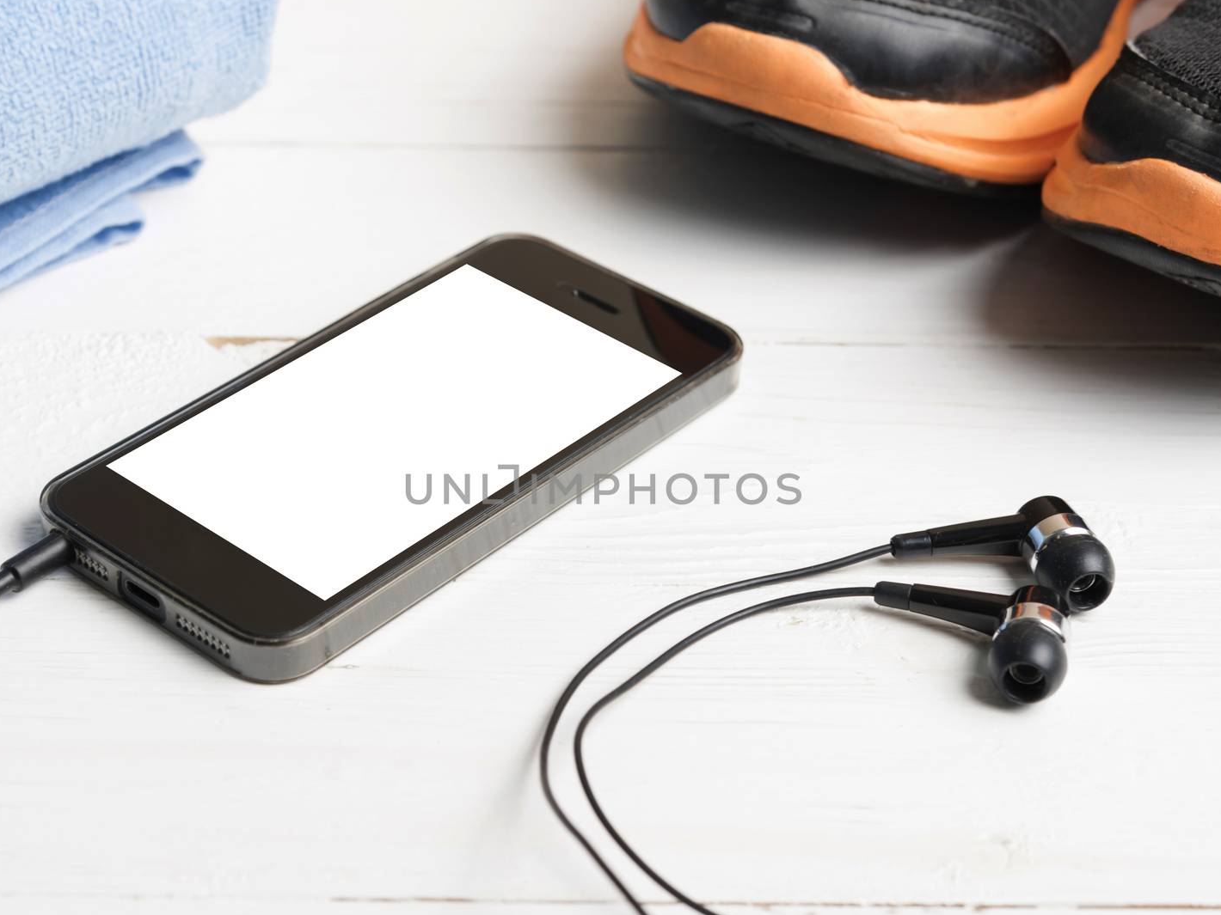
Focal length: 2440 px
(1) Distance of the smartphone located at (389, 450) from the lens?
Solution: about 40.3 cm
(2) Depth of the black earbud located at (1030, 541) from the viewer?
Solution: about 39.8 cm
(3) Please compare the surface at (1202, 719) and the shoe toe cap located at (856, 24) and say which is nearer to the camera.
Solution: the surface at (1202, 719)
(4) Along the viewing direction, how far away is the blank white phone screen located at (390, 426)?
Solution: about 40.9 cm
